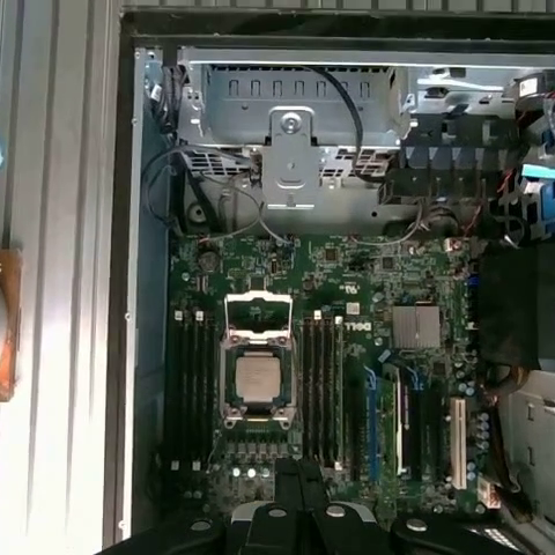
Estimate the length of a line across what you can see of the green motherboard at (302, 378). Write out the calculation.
Real size ≈ 30.5 cm
Opposite edges: (167, 375), (473, 384)
Apparent size = √((473 − 167)² + (384 − 375)²) = 306 px
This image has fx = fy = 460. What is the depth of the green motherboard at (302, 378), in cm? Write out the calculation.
Distance = focal length × real size ÷ apparent size = 460 × 30.5 ÷ 306 = 45.8 cm
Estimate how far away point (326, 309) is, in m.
0.46
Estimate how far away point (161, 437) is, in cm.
45.0
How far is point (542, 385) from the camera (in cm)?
38.1
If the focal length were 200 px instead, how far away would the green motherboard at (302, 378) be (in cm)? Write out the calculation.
Distance = focal length × real size ÷ apparent size = 200 × 30.5 ÷ 306 = 19.9 cm
